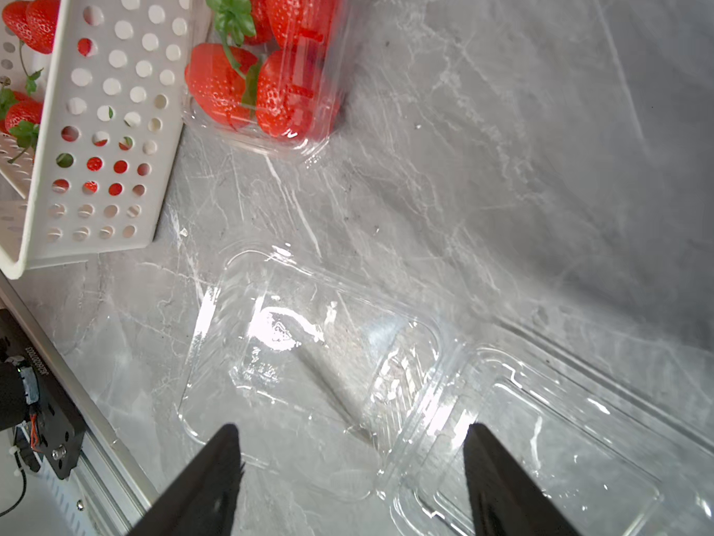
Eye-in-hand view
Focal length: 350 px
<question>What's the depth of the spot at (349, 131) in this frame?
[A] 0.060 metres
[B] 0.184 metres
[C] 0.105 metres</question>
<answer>B</answer>
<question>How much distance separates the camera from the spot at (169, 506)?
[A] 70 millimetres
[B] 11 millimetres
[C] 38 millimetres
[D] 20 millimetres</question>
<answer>A</answer>
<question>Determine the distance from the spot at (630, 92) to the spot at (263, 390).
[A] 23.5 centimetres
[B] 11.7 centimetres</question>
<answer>A</answer>
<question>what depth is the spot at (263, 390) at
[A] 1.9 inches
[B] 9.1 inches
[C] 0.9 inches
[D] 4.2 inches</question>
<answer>B</answer>
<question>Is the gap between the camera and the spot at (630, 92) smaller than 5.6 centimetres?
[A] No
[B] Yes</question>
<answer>A</answer>
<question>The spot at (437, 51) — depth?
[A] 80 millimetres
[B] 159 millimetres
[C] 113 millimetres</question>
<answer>B</answer>
